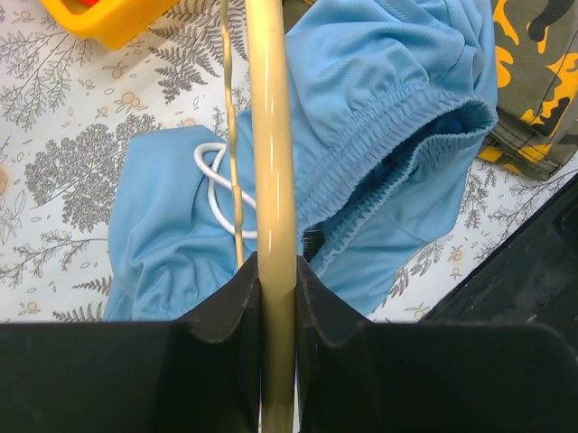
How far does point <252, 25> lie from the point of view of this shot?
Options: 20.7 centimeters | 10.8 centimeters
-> 10.8 centimeters
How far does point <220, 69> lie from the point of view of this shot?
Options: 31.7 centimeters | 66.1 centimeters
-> 31.7 centimeters
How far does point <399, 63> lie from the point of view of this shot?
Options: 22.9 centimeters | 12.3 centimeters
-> 22.9 centimeters
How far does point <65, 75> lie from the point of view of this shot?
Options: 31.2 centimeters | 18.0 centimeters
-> 31.2 centimeters
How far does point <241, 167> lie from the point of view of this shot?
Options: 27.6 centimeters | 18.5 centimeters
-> 27.6 centimeters
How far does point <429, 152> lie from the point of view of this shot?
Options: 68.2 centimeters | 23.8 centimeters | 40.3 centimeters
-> 23.8 centimeters
